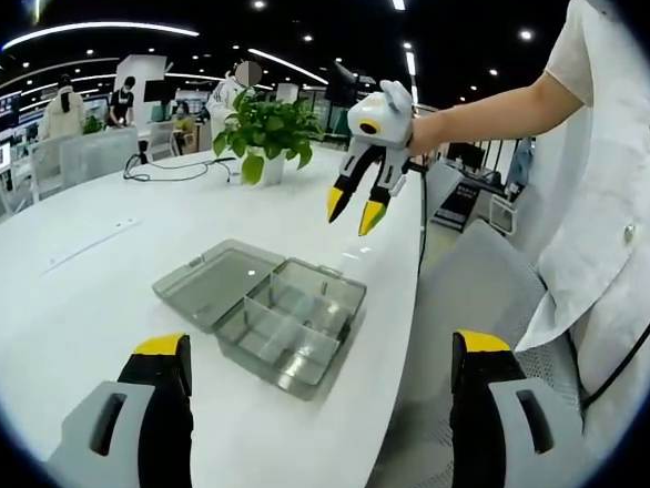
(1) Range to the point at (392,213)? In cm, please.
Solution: About 70.1 cm
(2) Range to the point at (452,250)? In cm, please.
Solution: About 36.9 cm
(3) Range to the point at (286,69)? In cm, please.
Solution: About 431.3 cm
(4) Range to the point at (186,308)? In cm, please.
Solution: About 22.7 cm
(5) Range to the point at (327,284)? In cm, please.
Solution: About 31.5 cm
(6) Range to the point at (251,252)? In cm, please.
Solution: About 34.9 cm
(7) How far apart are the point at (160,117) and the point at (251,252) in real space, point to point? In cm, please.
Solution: About 372.4 cm
